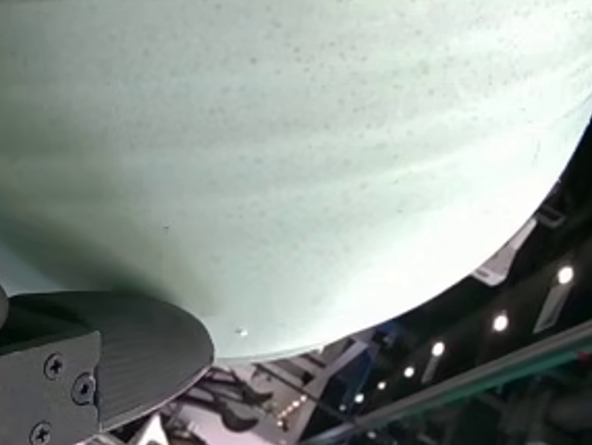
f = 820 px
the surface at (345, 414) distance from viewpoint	6.66 m
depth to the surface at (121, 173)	0.11 m
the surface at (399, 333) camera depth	6.59 m
